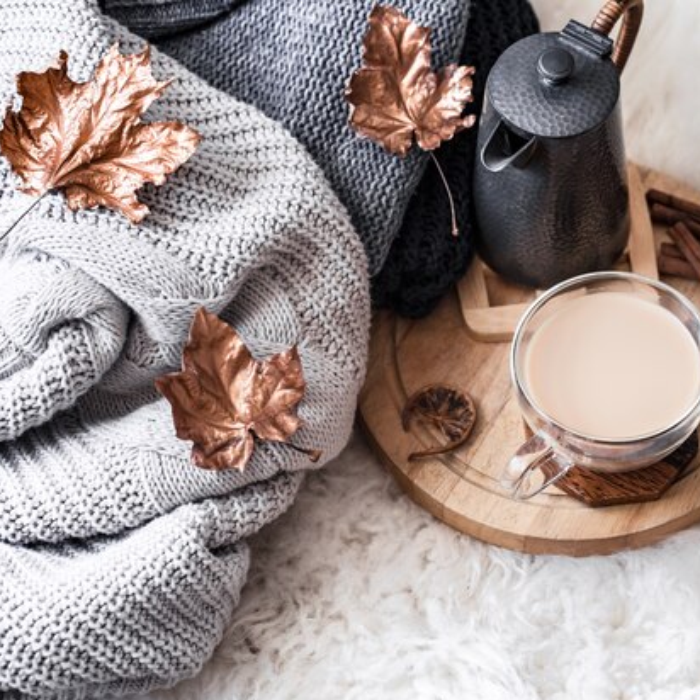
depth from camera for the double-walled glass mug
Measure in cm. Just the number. 86.6
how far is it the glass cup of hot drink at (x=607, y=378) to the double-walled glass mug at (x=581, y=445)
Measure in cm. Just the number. 4.2
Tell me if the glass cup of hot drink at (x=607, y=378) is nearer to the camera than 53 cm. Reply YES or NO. NO
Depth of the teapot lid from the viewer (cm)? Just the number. 87.1
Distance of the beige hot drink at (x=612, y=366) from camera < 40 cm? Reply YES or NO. NO
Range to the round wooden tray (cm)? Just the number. 92.1
